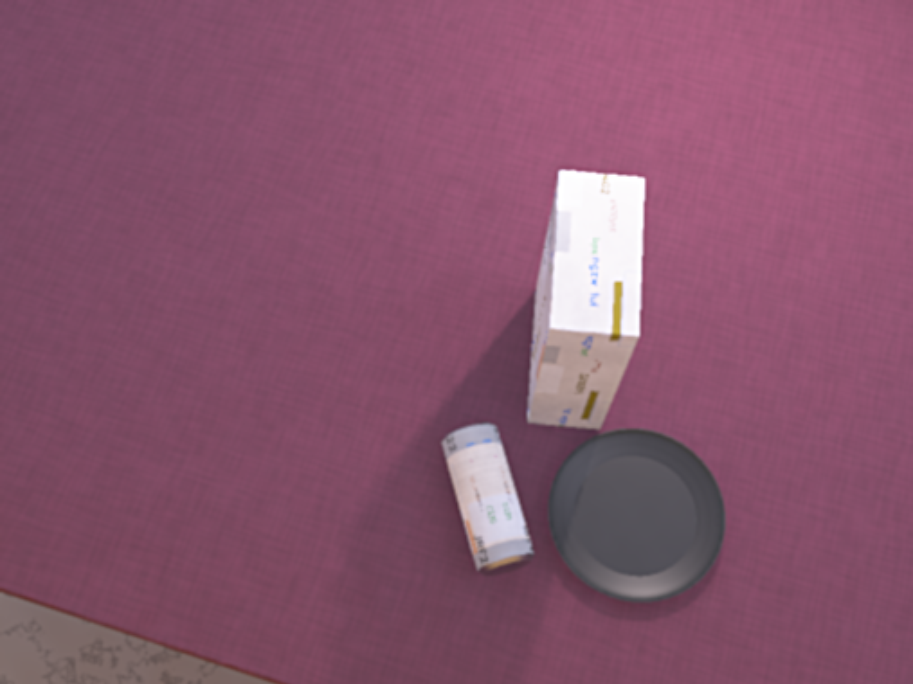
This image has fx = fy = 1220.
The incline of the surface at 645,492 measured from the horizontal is 0°.
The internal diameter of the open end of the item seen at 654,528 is 164mm.
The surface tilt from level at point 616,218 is 0°.
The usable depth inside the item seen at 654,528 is 9mm.
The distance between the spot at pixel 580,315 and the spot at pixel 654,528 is 276mm.
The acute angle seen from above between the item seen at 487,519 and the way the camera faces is 18°.
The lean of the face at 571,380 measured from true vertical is 0°.
